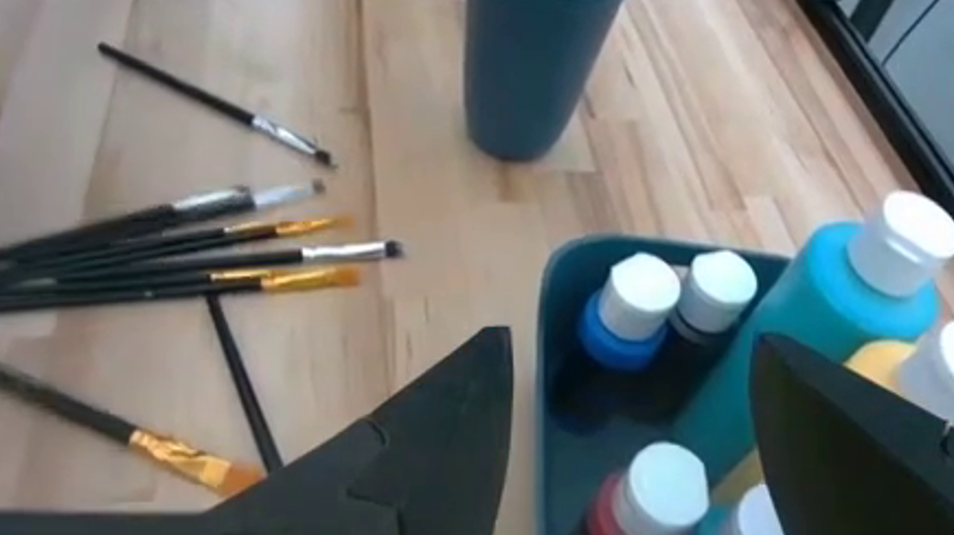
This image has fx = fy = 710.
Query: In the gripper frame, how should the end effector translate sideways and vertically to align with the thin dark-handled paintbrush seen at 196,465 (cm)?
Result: 16.3 centimetres to the left / 11.1 centimetres down
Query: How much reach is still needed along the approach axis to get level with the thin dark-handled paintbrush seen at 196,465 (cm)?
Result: about 14.2 centimetres
